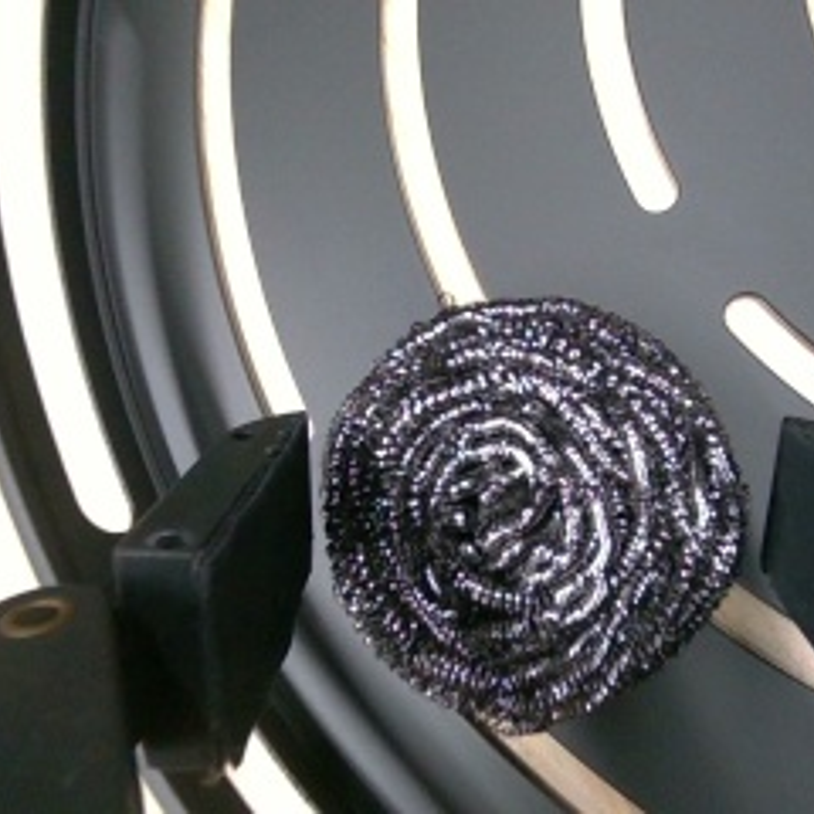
Input: please estimate depth for the round steel-wool scourer
A. 8cm B. 12cm C. 5cm D. 18cm
Output: A. 8cm
Input: please estimate depth for the dark fan-shaped tray
A. 13cm B. 21cm C. 8cm
Output: A. 13cm
Input: The round steel-wool scourer: how wide in cm? Round it.
Output: 5cm.
Input: How distant is the dark fan-shaped tray located at (798, 154) from the round steel-wool scourer located at (530, 524)?
A. 6cm B. 4cm C. 10cm D. 3cm
Output: C. 10cm
